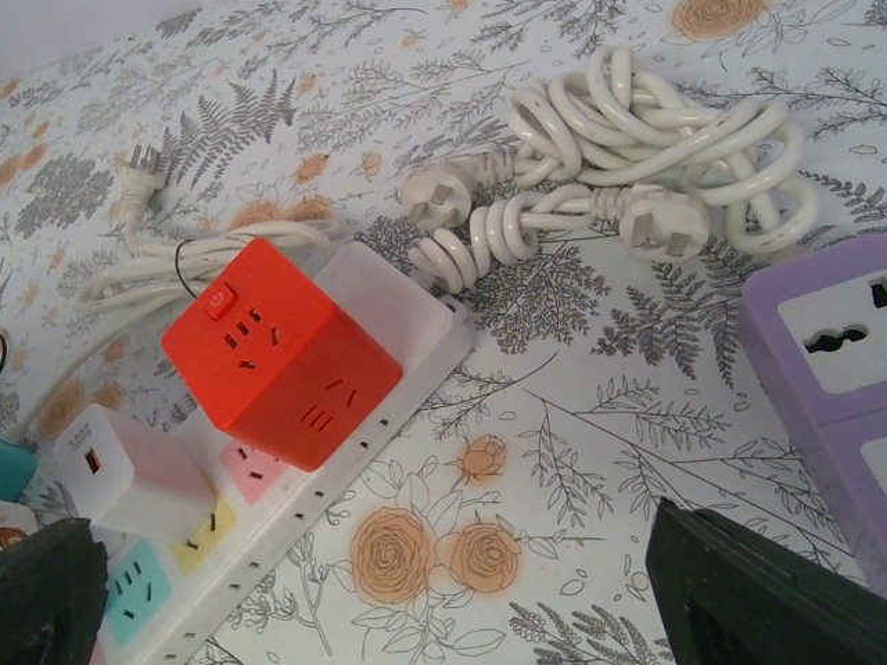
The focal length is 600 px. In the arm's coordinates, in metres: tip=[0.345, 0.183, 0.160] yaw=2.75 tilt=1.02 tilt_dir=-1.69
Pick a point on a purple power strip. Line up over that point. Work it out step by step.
Purple power strip: pixel (882, 374)
Where the gripper would land: (561, 621)
Gap right in the picture ~ 0.108 m
Gap up in the picture ~ 0.061 m
Picture right, in the arm's axes = (cos(yaw), sin(yaw)) = (cos(2.75), sin(2.75)) = (-0.924, 0.382)
Picture up, in the arm's axes = (-sin(yaw), cos(yaw)) = (-0.382, -0.924)
Move = gap right * picture right + gap up * picture up = 0.108 * (-0.924, 0.382) + 0.061 * (-0.382, -0.924) = (-0.123, -0.015) m
Target = tip + move = (0.345, 0.183) + (-0.123, -0.015) = (0.222, 0.168) m
Distance to move = sqrt((-0.123)**2 + (-0.015)**2) = 0.124 m
Lined up already (within 0.02 m)? 0.124 >= 0.02, so no
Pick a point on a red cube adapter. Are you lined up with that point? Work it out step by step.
Red cube adapter: pixel (279, 353)
Where the gripper would land: (561, 621)
Gap right in the picture ~ -0.067 m
Gap up in the picture ~ 0.078 m
Picture right, in the arm's axes = (cos(yaw), sin(yaw)) = (cos(2.75), sin(2.75)) = (-0.924, 0.382)
Picture up, in the arm's axes = (-sin(yaw), cos(yaw)) = (-0.382, -0.924)
Move = gap right * picture right + gap up * picture up = -0.067 * (-0.924, 0.382) + 0.078 * (-0.382, -0.924) = (0.032, -0.098) m
Target = tip + move = (0.345, 0.183) + (0.032, -0.098) = (0.377, 0.085) m
Distance to move = sqrt(0.032**2 + (-0.098)**2) = 0.103 m
Lined up (within 0.02 m)? 0.103 >= 0.02, so no
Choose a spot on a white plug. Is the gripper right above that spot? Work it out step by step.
White plug: pixel (126, 471)
Where the gripper would land: (561, 621)
Gap right in the picture ~ -0.140 m
Gap up in the picture ~ 0.049 m
Picture right, in the arm's axes = (cos(yaw), sin(yaw)) = (cos(2.75), sin(2.75)) = (-0.924, 0.382)
Picture up, in the arm's axes = (-sin(yaw), cos(yaw)) = (-0.382, -0.924)
Move = gap right * picture right + gap up * picture up = -0.140 * (-0.924, 0.382) + 0.049 * (-0.382, -0.924) = (0.111, -0.099) m
Target = tip + move = (0.345, 0.183) + (0.111, -0.099) = (0.456, 0.084) m
Distance to move = sqrt(0.111**2 + (-0.099)**2) = 0.149 m
Lined up (within 0.02 m)? 0.149 >= 0.02, so no
